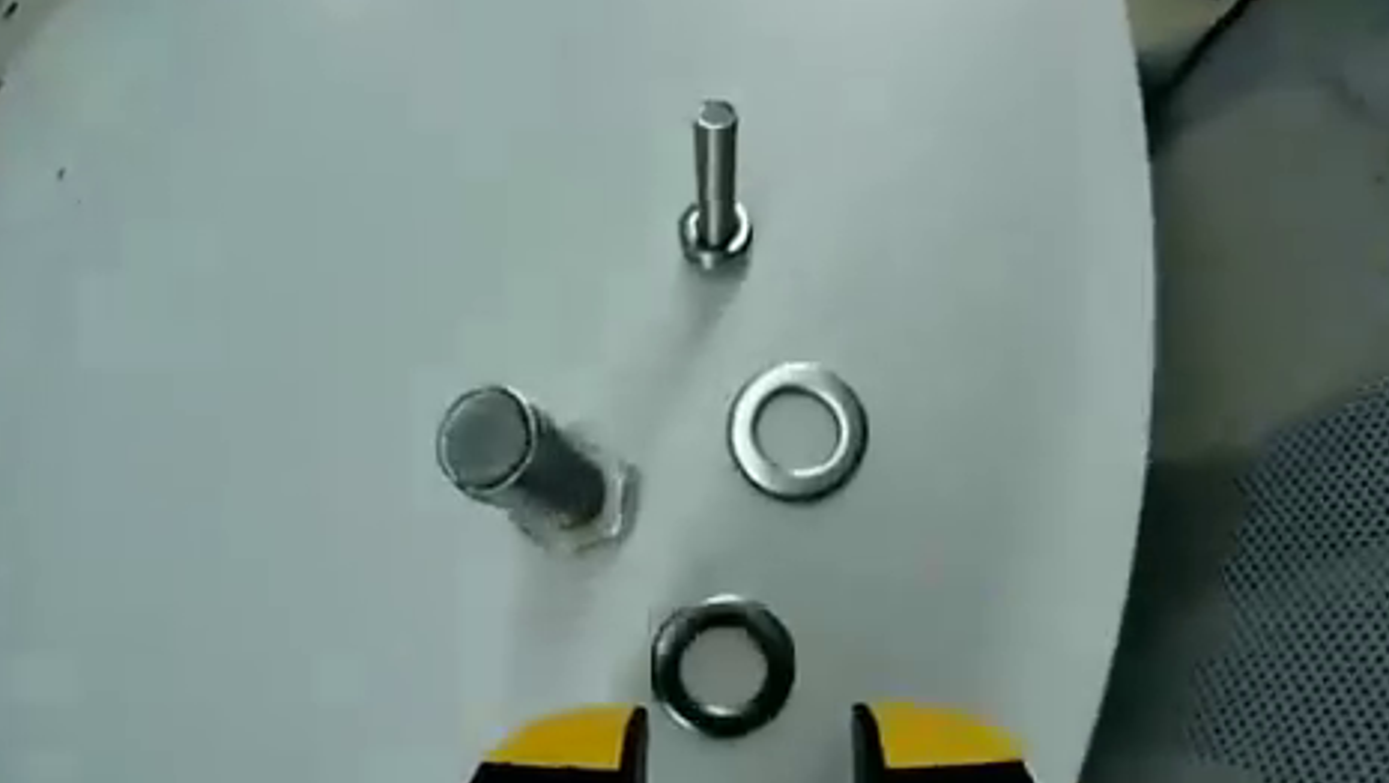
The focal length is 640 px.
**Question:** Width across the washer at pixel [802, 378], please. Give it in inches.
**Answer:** 1.4 inches

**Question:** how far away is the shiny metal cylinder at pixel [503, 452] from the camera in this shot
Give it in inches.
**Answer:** 3.8 inches

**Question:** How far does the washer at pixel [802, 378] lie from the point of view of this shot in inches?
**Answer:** 6.8 inches

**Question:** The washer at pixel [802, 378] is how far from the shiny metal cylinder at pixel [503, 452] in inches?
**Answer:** 3.7 inches

